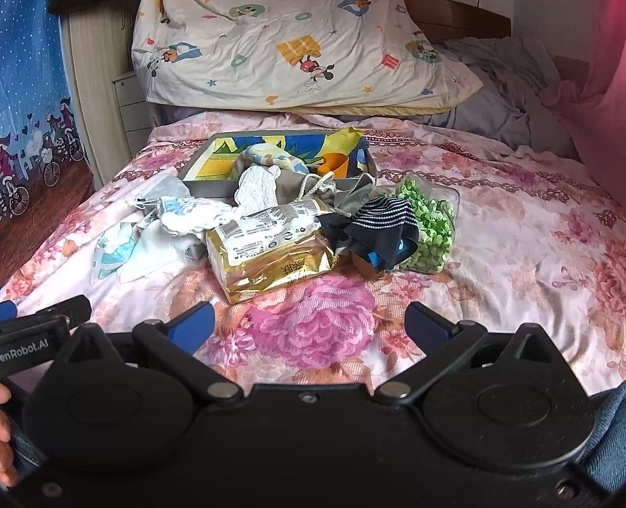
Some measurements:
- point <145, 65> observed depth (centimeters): 68.2
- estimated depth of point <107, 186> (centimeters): 53.5
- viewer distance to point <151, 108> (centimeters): 78.2
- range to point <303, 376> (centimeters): 25.2
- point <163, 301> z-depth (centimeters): 31.3
